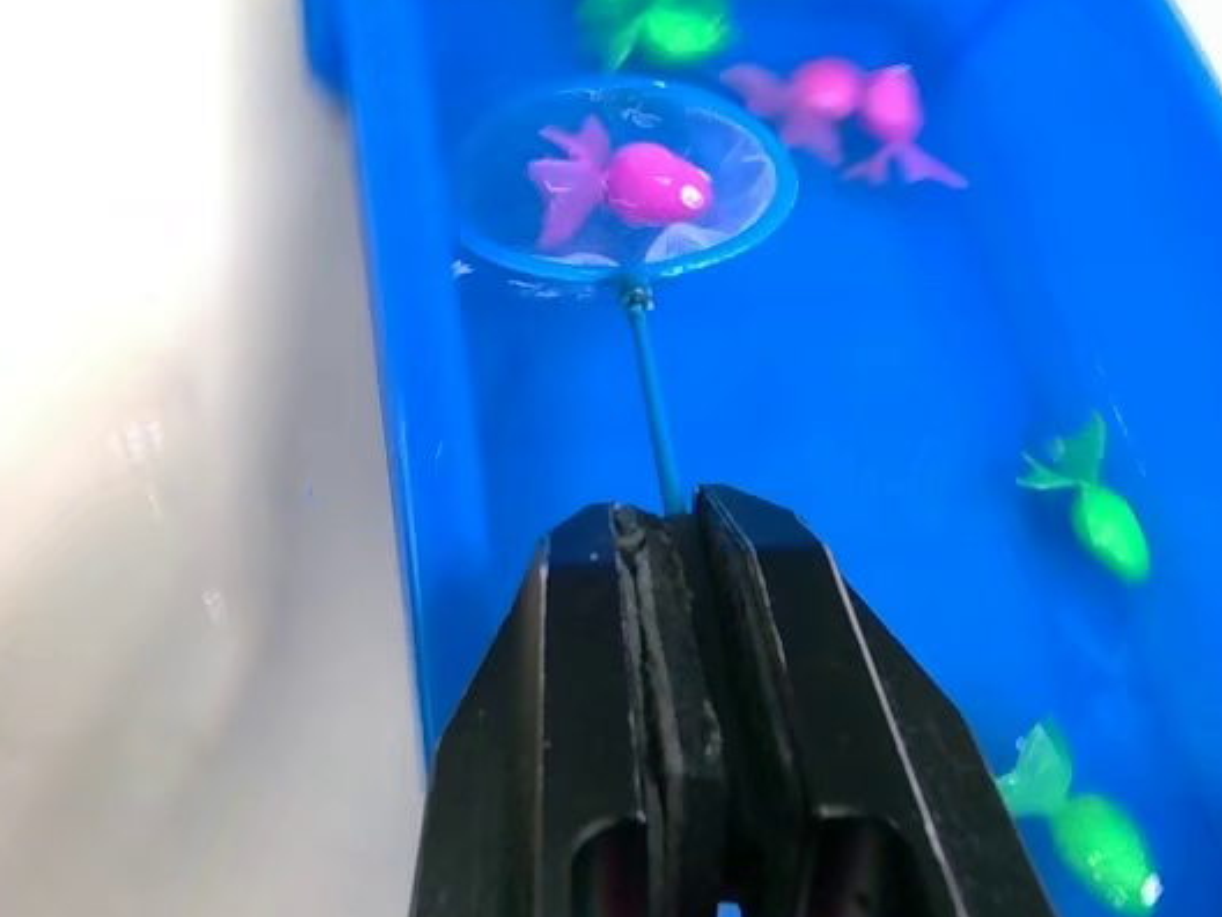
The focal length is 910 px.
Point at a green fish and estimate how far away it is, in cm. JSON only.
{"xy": [1100, 841], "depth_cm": 18.5}
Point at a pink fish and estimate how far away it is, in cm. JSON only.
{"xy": [646, 181], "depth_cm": 18.0}
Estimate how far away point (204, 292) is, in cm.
21.1
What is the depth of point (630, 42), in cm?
23.6
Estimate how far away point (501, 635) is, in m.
0.07
